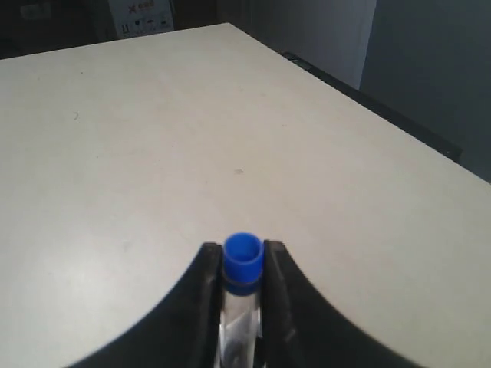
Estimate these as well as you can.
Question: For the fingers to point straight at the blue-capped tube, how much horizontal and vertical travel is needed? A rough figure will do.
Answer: 0 millimeters to the right; 9 millimeters up

